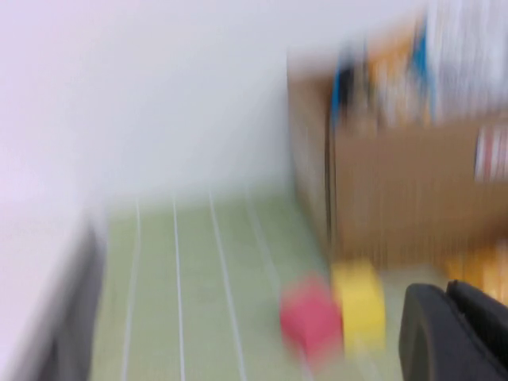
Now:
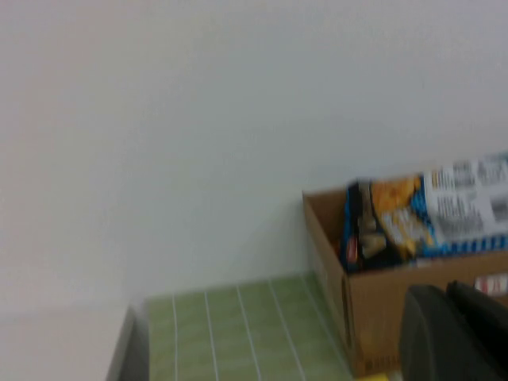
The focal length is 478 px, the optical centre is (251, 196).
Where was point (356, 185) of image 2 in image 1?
[350, 67]
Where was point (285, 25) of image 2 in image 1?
out of view
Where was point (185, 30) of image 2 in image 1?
out of view
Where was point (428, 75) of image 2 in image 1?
out of view
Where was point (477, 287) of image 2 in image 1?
[480, 150]
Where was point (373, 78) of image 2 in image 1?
out of view
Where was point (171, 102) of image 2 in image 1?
out of view
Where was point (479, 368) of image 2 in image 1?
on the gripper
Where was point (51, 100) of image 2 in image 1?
out of view
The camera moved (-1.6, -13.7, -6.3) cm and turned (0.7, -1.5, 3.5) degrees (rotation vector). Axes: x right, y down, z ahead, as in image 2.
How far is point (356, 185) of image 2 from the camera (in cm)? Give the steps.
Same point in image 1: (350, 67)
Lens distortion: small
With the camera's turn undone = (350, 67) rotated by (-0.7, 1.5, -3.5) degrees = (355, 66)
Parallax in y = 66 - 185 = -119 px
Pixels from centre = 66 - 196 = -130 px
Depth = (focal length × move down - pixels from centre × move ahead) / parallax = (478 × (-13.7) - (-130) × (-6.3)) / (-119) = (-6548.6 - 819) / (-119) = -7367.6 / (-119) = 61.9 cm
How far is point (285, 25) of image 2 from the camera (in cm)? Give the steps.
Same point in image 1: out of view, so can't triangulate
Depth ≈ 58.9 cm
